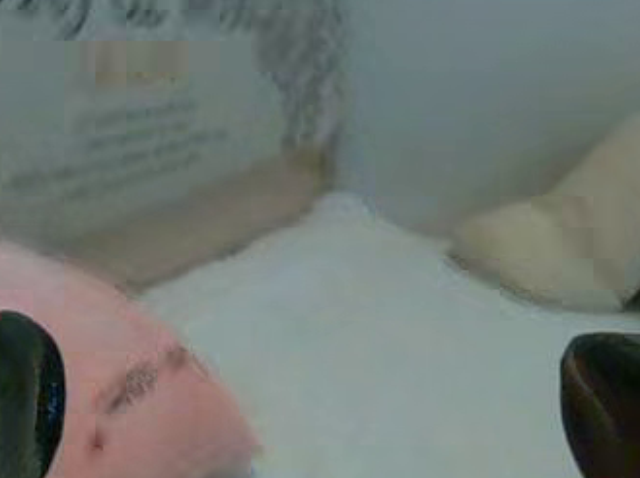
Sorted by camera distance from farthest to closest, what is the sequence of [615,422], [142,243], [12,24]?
[142,243] → [12,24] → [615,422]

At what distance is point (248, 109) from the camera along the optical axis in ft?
3.259

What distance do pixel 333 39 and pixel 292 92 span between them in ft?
0.549

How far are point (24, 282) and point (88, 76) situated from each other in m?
0.318

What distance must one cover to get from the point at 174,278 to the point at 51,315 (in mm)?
429

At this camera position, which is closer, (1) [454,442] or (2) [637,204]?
(1) [454,442]

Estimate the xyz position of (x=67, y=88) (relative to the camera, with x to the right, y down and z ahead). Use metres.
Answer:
(-0.211, -0.125, 0.651)

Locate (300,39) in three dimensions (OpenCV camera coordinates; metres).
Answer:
(-0.029, -0.276, 1.118)

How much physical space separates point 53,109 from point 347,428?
0.349 metres

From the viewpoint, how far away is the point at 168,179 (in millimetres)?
841

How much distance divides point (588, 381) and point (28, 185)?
591 millimetres

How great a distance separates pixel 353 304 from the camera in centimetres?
86.0

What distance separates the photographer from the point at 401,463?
575 mm

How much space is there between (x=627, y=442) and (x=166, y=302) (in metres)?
0.693

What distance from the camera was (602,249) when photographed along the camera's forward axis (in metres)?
1.034

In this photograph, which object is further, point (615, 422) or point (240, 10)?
point (240, 10)

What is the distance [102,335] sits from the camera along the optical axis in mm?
396

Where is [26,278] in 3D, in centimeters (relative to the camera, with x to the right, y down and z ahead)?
(-15.8, 2.2, 41.1)

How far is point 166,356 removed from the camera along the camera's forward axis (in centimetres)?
42.0

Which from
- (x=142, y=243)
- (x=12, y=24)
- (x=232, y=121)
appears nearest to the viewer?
(x=12, y=24)

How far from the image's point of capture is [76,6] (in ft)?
2.121

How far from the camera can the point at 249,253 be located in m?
0.941

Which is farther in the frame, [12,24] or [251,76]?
[251,76]
